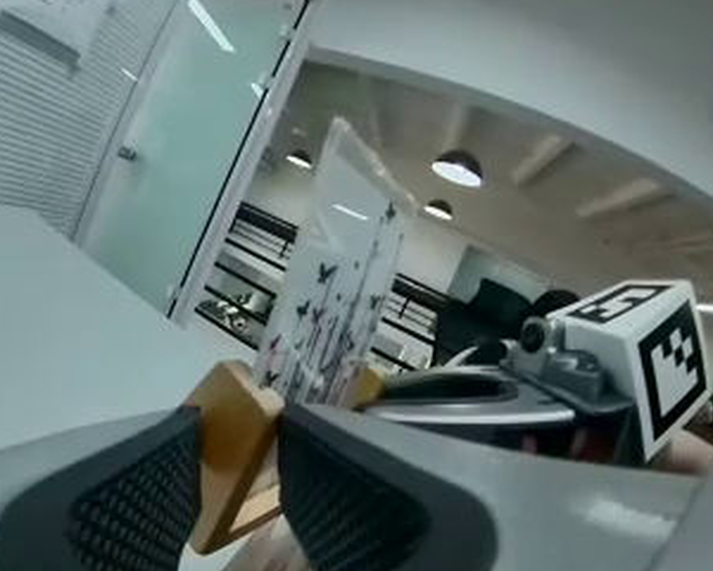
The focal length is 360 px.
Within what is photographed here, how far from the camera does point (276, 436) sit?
0.362 ft

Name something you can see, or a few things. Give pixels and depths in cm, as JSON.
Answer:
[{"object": "card", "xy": [343, 265], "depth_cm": 13.1}]

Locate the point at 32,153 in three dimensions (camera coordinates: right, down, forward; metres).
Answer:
(-0.930, -0.371, 0.716)

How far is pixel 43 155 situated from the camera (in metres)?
0.759

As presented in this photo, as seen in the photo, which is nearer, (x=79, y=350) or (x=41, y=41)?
(x=79, y=350)

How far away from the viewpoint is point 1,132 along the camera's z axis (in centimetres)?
59.2

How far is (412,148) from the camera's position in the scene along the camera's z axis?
208.16 inches

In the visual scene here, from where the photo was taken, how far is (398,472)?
0.081 m

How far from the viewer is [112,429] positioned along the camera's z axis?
81 mm

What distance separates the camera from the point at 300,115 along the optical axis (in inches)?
197.27

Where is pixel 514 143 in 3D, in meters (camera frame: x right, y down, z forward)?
(2.127, -1.751, 4.505)

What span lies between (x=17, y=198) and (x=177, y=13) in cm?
88.8

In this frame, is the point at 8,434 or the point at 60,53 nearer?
the point at 8,434

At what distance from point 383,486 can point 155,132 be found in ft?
6.833

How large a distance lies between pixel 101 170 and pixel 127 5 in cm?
58.6

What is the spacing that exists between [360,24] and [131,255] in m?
2.062

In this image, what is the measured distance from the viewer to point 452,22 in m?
1.887

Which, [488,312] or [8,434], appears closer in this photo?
[8,434]
